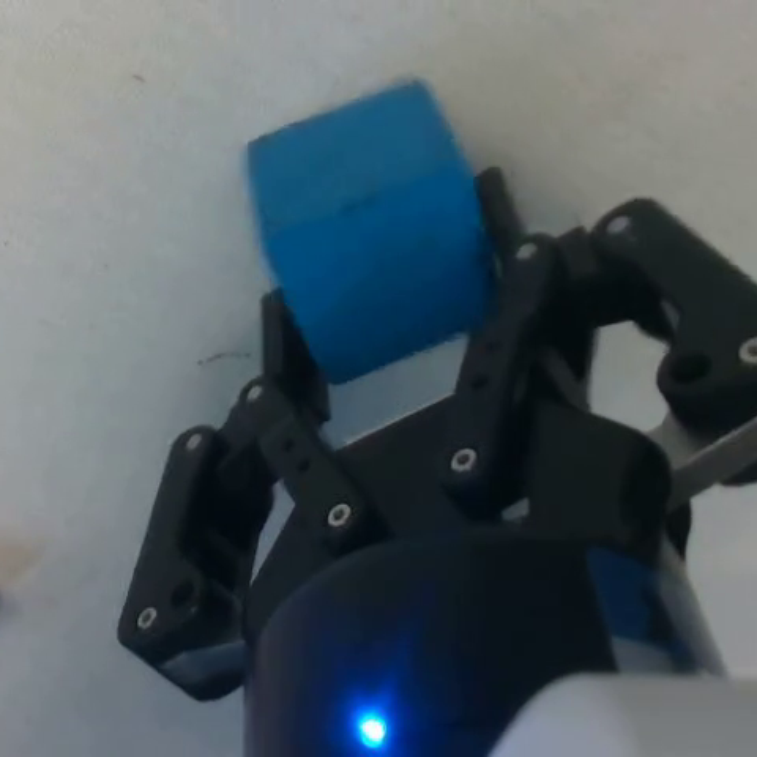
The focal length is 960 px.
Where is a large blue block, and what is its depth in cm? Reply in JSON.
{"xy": [376, 243], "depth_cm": 21.3}
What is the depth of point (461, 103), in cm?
25.6
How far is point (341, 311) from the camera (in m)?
0.222
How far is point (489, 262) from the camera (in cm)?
22.0
